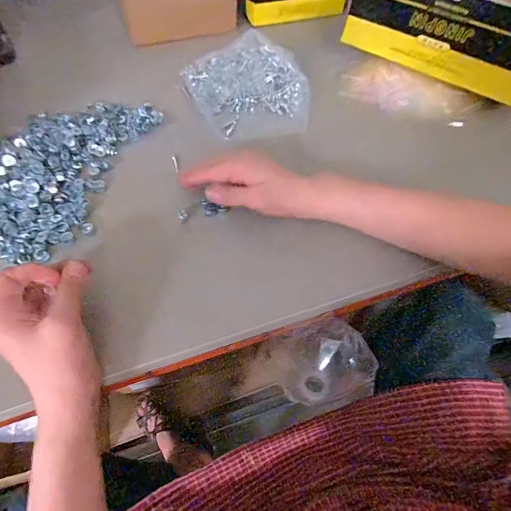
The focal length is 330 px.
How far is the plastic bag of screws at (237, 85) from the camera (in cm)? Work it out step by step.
Opposite edges: (242, 32), (301, 132)
Actual span ≈ 18.5 cm
Span in the image = √((301 - 242)² + (132 - 32)²) = 116 px
Distance = focal length · actual span / span in the image = 330 · 18.5 / 116 = 52.6 cm
